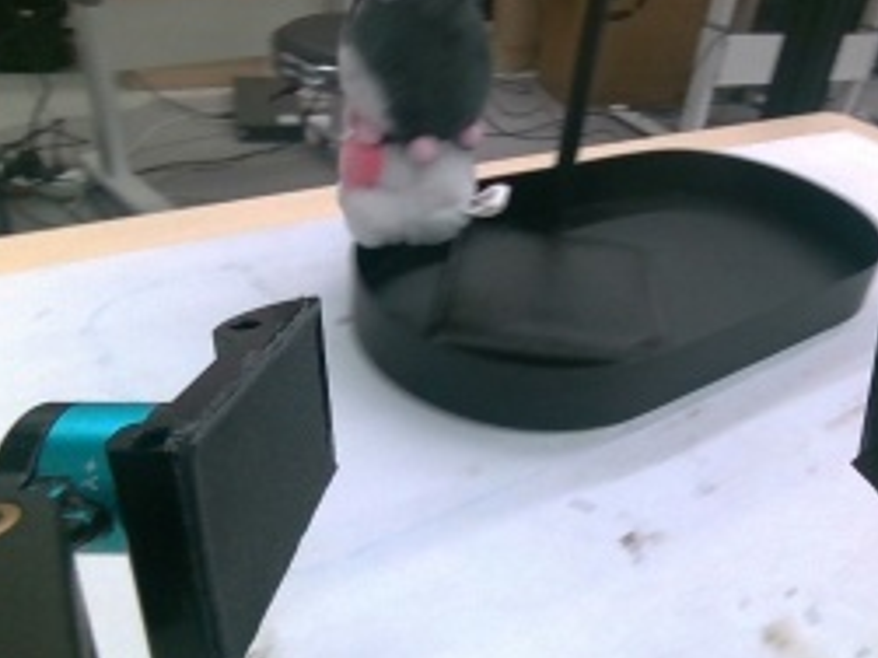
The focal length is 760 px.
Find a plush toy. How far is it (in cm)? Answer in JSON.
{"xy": [414, 47], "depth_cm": 27.9}
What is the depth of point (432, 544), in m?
0.233
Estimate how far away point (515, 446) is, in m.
0.274
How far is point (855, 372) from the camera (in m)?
0.345
